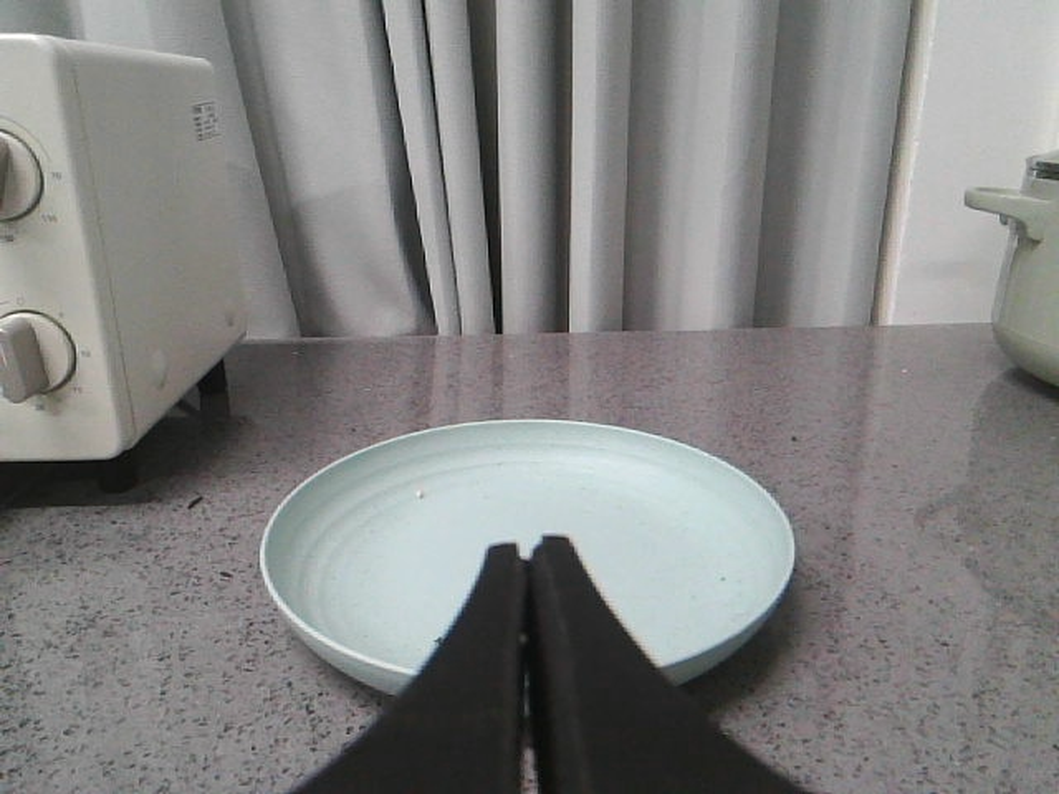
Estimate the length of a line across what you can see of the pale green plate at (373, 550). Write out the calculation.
Physical size ≈ 19.2 cm
Edges: (260, 563), (793, 544)
Apparent size = √((793 − 260)² + (563 − 544)²) = 533 px
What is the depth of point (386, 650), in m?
0.27
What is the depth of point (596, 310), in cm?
68.5
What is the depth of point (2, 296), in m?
0.34
